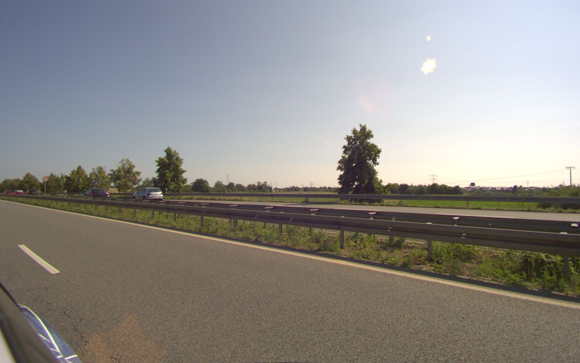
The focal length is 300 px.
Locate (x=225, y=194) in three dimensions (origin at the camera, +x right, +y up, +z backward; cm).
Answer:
(-628, -147, -3171)

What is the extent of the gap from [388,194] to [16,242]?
23514 mm

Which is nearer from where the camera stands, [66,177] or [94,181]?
[94,181]

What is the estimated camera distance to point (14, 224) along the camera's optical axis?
41.6 feet

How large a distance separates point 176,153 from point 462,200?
126 feet

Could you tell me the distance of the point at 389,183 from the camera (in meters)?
24.9

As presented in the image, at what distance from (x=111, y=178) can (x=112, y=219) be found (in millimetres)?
44145

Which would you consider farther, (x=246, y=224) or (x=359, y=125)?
(x=359, y=125)

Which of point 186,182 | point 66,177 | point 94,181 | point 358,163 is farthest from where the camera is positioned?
point 66,177

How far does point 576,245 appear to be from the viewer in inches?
169

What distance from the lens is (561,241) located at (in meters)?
4.43

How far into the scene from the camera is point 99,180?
6282cm

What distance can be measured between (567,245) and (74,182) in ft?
286

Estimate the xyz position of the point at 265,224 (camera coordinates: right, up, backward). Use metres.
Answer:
(-0.68, -1.43, -10.07)

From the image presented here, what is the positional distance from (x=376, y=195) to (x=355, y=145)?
15.2ft

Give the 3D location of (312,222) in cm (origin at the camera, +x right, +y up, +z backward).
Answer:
(66, -100, -734)

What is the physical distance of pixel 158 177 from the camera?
1695 inches

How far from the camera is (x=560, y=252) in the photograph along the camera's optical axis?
4.51 metres

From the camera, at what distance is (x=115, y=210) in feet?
55.8

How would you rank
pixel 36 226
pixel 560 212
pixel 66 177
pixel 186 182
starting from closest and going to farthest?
pixel 36 226
pixel 560 212
pixel 186 182
pixel 66 177

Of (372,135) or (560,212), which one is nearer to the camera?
(560,212)

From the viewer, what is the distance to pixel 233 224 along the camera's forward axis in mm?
11366

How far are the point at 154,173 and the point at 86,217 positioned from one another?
31.2 metres
